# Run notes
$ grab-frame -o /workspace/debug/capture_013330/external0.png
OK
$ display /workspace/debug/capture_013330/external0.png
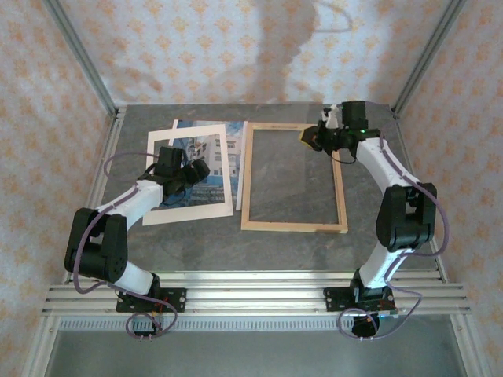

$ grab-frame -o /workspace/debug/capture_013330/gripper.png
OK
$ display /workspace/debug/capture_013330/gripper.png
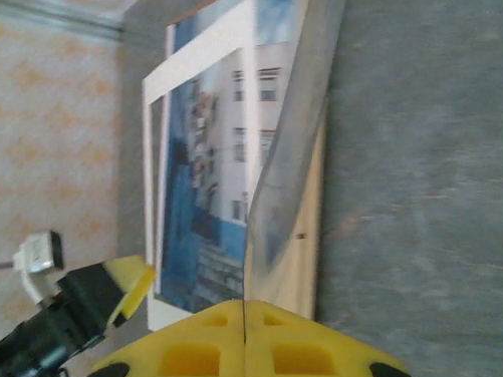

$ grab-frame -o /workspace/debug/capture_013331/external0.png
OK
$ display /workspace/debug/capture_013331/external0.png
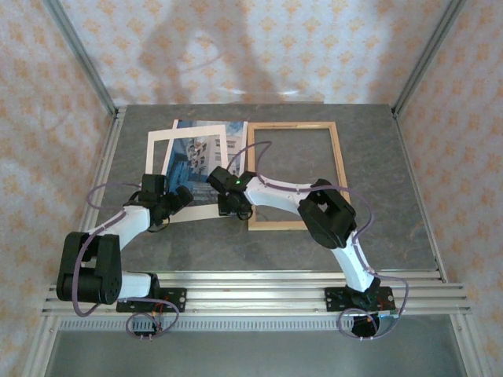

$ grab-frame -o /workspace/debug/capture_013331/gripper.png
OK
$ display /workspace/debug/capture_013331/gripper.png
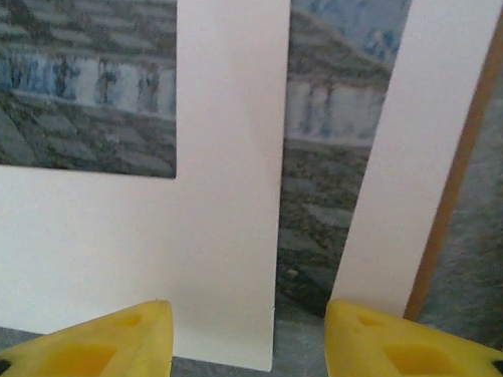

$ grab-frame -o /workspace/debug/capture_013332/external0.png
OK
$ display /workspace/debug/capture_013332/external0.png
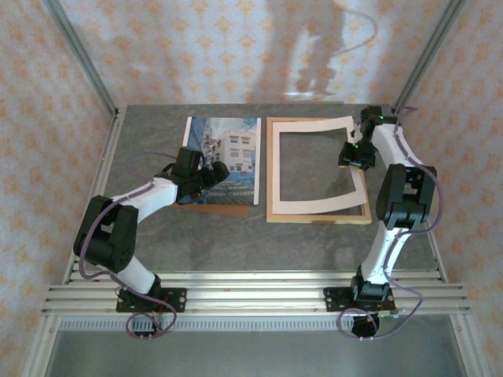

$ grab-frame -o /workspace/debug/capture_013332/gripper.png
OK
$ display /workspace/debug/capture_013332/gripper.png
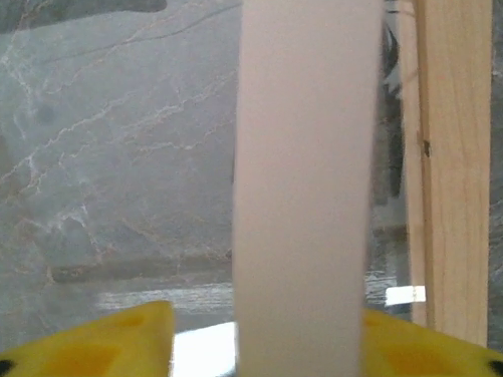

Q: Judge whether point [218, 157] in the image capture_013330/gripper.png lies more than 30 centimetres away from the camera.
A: yes
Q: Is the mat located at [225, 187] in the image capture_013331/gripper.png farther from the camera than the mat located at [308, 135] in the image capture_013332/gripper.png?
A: yes
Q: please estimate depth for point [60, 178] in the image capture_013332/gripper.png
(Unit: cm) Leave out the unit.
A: 17.7
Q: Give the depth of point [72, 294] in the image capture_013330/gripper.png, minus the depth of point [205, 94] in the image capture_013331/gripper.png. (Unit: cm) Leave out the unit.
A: 26.7
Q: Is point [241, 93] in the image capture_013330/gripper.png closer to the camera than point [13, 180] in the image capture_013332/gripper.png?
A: no
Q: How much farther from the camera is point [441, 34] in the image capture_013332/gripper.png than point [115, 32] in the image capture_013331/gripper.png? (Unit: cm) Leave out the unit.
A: 2.0
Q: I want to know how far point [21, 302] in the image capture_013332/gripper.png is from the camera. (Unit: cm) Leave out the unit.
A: 20.6
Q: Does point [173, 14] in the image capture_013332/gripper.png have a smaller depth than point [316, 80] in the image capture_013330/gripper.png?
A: yes
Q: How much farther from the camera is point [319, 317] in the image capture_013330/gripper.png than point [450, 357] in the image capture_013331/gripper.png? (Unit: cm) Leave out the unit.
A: 26.5
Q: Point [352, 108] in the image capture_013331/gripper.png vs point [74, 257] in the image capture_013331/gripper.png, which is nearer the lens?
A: point [352, 108] in the image capture_013331/gripper.png
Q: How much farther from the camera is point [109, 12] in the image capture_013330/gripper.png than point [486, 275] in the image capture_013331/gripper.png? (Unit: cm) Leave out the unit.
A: 63.7
